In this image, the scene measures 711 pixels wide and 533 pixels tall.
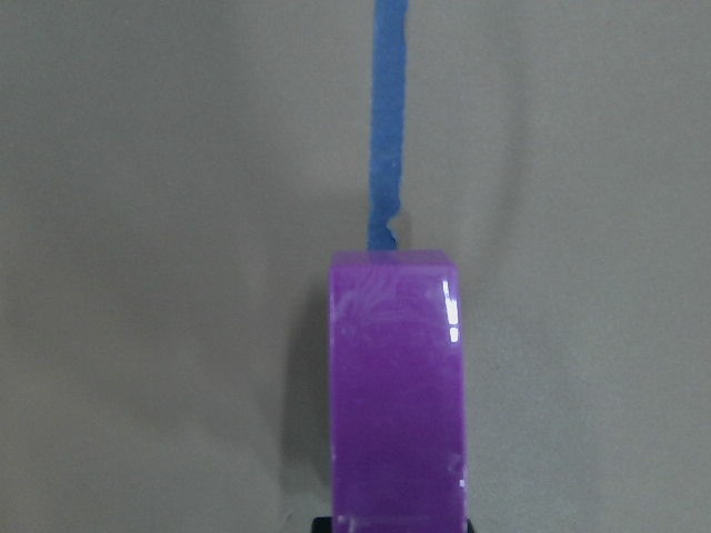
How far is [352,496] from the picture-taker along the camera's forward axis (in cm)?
12.5

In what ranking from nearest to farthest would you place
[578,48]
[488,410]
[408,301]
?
[408,301] → [578,48] → [488,410]

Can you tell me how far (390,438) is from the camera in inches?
4.90

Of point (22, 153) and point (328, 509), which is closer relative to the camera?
point (22, 153)

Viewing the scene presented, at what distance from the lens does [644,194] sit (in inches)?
6.27

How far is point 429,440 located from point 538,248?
2.85 inches

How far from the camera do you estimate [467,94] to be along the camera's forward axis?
0.154m

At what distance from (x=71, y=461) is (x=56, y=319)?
0.163 ft

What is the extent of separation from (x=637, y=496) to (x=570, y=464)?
0.089 ft

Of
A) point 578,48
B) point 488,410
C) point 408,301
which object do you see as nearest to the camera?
point 408,301

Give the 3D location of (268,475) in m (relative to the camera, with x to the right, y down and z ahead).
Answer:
(-0.030, 0.070, 0.175)

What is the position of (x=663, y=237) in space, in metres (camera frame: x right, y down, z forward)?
(0.096, -0.010, 0.162)

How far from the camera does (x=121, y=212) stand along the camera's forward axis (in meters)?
0.159

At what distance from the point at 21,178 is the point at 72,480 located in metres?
0.101

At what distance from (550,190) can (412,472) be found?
0.305 feet

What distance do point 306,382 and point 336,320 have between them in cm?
5.3

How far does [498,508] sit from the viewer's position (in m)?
0.178

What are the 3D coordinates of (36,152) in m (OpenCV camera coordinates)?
(-0.097, -0.035, 0.156)

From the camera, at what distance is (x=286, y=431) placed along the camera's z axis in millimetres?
172

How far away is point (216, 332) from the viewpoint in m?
0.166

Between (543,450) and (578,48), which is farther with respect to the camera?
(543,450)

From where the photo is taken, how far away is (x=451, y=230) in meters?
0.161

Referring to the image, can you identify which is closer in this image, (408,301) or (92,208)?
(408,301)
